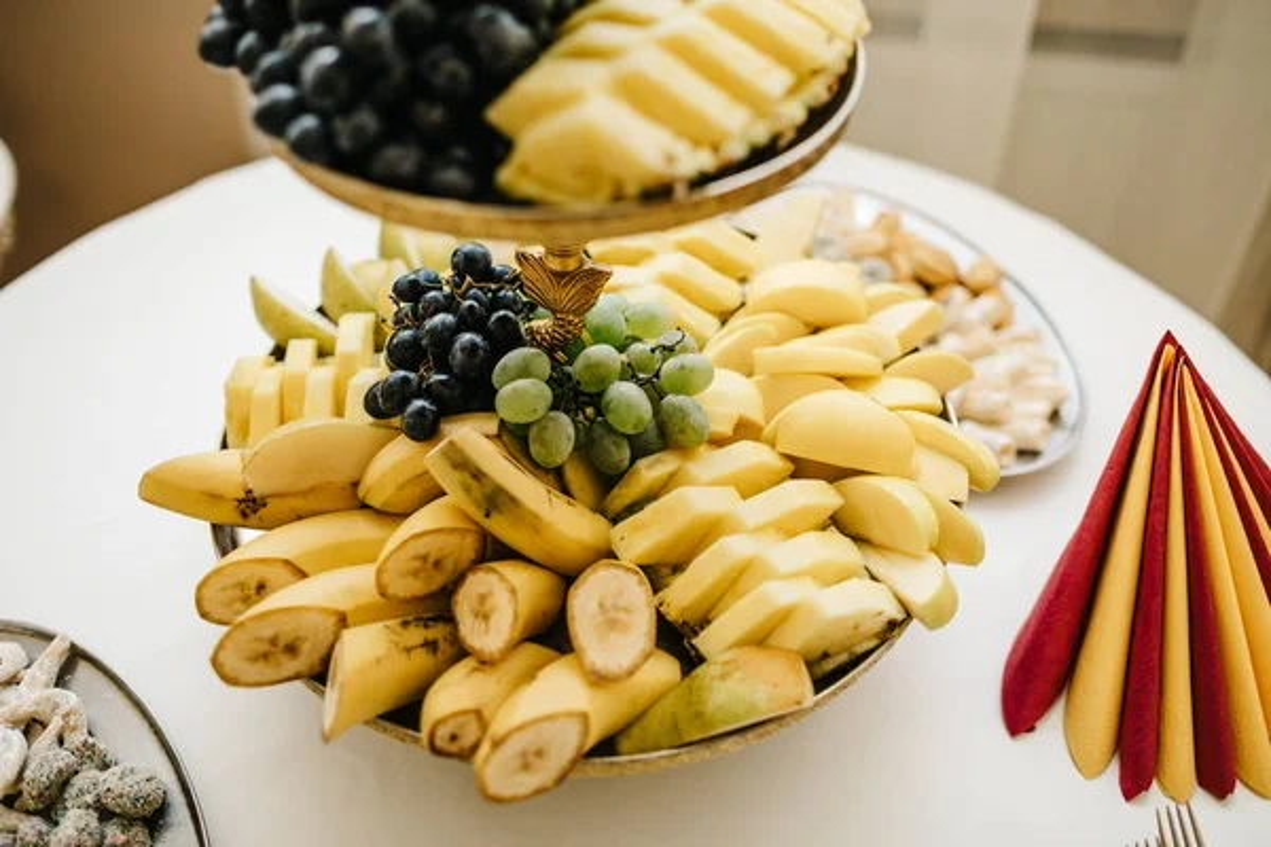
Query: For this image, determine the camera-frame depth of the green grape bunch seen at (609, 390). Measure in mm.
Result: 569 mm, roughly.
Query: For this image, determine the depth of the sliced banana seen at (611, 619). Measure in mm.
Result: 529 mm, roughly.
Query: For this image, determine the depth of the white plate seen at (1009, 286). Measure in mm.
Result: 852 mm, roughly.
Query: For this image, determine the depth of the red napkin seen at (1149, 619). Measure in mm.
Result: 580 mm, roughly.
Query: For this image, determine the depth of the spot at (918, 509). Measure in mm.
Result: 572 mm, roughly.
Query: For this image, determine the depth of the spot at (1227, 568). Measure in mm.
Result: 574 mm, roughly.
